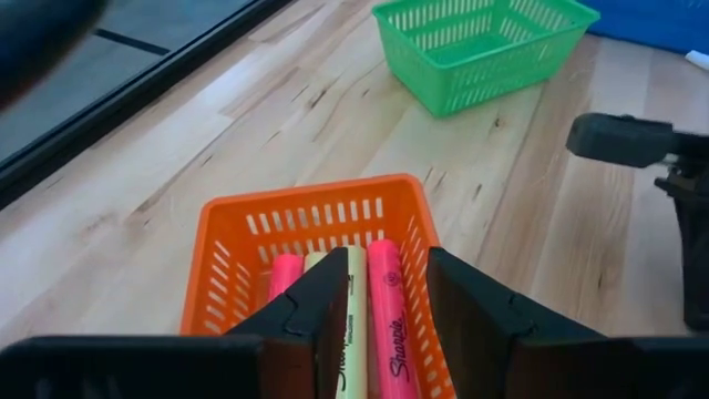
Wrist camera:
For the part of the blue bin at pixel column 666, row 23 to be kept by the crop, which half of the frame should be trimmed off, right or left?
left
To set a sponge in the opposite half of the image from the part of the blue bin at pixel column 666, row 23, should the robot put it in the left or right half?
left
